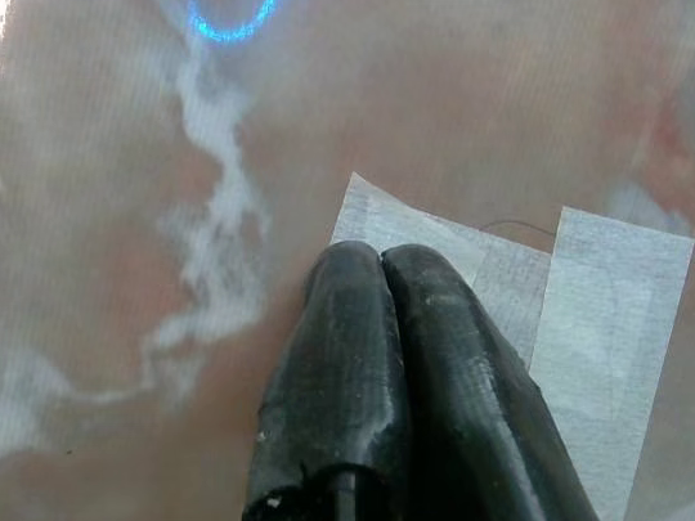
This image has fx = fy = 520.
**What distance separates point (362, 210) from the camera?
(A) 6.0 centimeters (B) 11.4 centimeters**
(B) 11.4 centimeters

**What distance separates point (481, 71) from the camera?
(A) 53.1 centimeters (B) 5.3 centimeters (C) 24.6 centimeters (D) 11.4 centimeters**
(D) 11.4 centimeters

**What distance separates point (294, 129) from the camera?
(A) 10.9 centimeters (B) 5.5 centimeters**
(A) 10.9 centimeters

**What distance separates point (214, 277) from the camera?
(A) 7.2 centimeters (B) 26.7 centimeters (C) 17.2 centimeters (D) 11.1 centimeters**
(D) 11.1 centimeters

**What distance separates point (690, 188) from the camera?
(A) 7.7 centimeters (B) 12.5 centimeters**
(B) 12.5 centimeters

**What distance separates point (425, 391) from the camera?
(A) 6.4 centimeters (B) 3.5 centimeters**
(A) 6.4 centimeters

